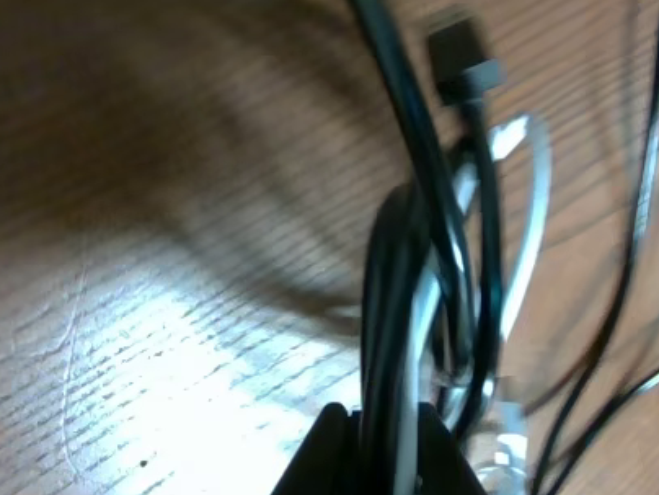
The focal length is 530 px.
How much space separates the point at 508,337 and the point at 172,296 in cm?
12.0

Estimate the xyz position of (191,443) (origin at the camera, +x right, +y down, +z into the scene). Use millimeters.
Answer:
(-39, 56, 154)

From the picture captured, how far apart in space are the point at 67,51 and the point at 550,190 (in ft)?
0.51

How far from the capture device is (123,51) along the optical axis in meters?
0.13

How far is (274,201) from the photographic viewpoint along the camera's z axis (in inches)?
5.84

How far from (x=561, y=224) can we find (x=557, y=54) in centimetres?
6.1

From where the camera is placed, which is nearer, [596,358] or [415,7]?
[415,7]

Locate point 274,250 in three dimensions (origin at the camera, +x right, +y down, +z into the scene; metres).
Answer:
(-0.015, 0.001, 0.151)

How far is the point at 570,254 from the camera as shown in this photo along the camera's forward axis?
0.20 meters

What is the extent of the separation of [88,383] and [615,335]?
20.1 cm

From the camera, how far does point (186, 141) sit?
13.6 centimetres

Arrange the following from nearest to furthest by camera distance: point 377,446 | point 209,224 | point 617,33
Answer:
1. point 377,446
2. point 209,224
3. point 617,33

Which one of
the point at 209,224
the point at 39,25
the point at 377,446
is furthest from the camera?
the point at 209,224

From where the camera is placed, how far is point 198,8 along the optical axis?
131mm

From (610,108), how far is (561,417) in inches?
5.01

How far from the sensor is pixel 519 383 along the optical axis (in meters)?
0.20

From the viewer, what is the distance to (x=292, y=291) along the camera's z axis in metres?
0.16

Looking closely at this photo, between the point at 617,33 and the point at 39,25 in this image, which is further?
the point at 617,33

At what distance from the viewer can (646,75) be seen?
0.19m

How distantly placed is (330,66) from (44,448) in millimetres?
123

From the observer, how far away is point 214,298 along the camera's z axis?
148 mm

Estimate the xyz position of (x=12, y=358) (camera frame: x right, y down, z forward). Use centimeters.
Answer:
(-7.4, 2.6, 13.2)

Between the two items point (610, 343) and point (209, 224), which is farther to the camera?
point (610, 343)
